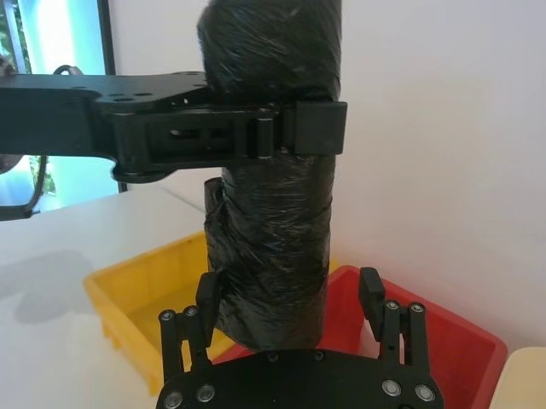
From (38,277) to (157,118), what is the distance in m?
0.483

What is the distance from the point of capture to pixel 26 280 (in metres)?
0.460

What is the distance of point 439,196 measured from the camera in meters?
0.376

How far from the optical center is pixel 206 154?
0.117 m

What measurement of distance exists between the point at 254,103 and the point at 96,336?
37.7 centimetres

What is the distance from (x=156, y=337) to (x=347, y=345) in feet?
0.749

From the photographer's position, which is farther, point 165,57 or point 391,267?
point 165,57

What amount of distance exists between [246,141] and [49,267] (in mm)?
504

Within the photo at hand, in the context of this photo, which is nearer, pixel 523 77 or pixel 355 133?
pixel 523 77

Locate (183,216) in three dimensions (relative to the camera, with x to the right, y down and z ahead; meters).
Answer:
(-0.172, 0.023, 0.636)

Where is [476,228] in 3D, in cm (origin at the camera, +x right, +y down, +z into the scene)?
(21.7, 2.6, 35.7)

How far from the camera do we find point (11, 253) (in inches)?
20.09

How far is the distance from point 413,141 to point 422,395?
13.02 inches

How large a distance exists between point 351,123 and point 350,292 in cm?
21.8

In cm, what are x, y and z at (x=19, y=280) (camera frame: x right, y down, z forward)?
(-35.3, 10.6, 45.9)

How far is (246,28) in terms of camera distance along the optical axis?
0.357ft

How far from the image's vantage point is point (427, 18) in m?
0.331

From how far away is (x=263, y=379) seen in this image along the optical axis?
0.103m

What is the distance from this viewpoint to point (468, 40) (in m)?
0.311

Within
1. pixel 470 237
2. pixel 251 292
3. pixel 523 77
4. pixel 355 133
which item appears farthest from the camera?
pixel 355 133

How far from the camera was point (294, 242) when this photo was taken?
144 millimetres

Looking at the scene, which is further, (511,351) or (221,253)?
(511,351)

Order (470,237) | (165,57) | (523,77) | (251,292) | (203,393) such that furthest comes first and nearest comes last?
(165,57) > (470,237) > (523,77) > (251,292) > (203,393)
